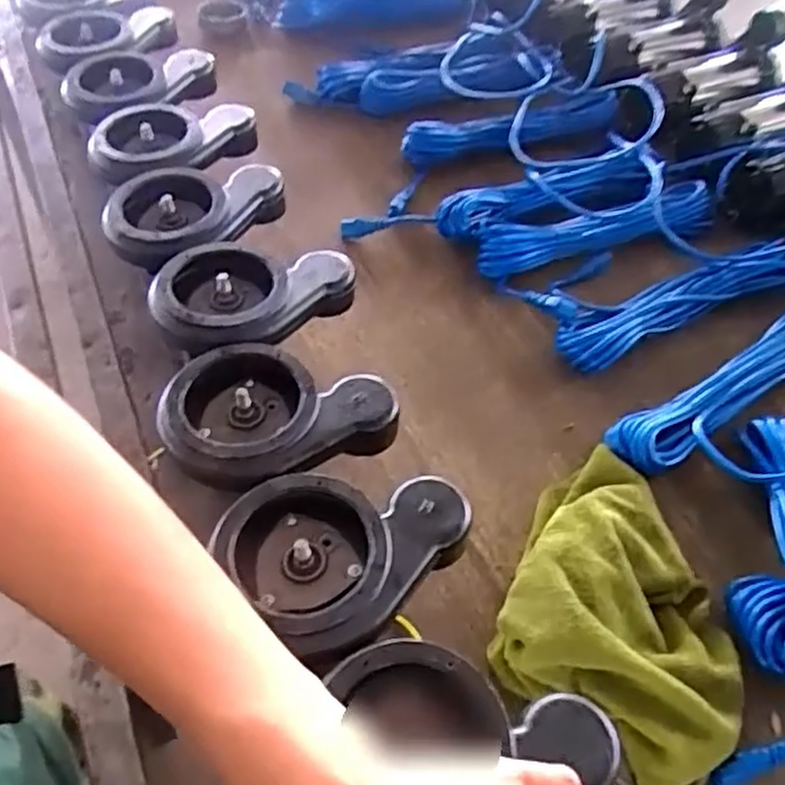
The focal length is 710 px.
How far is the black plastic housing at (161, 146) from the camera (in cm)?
74.3
